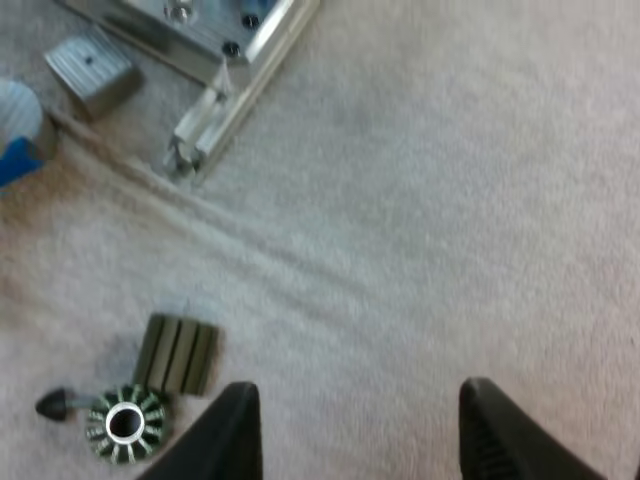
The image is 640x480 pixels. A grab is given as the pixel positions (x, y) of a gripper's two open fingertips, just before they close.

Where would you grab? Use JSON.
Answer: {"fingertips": [[53, 41], [141, 122]]}

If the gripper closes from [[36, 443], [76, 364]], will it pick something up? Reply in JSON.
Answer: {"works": true}

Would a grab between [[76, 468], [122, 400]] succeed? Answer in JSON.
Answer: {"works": false, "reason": "misses"}

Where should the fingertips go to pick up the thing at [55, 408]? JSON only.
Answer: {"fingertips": [[34, 437], [85, 373]]}

